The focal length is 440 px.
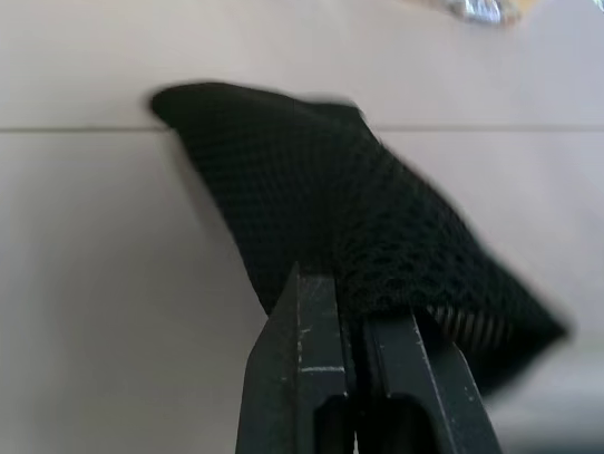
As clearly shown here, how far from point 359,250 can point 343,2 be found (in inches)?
10.31

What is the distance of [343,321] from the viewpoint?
6.8 cm

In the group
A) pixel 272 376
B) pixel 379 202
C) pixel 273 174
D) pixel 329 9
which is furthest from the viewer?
pixel 329 9

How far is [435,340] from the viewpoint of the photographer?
65mm

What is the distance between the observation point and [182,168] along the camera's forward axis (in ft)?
0.560

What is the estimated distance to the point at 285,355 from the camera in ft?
0.205

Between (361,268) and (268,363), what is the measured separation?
0.075 ft

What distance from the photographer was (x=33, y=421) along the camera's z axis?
0.113 metres

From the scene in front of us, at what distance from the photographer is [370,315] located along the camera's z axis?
68 millimetres

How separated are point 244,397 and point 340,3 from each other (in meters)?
0.288

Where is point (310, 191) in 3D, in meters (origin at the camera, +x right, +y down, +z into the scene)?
(0.002, -0.010, 0.127)

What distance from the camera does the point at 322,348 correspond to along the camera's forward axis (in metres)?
0.062

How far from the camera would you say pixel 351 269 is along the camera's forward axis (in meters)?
0.074

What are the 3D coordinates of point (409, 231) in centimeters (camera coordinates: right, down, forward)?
(2.0, 0.1, 8.4)

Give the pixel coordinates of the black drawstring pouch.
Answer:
[351, 220]

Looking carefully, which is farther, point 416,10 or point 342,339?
point 416,10

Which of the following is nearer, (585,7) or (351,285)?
(351,285)
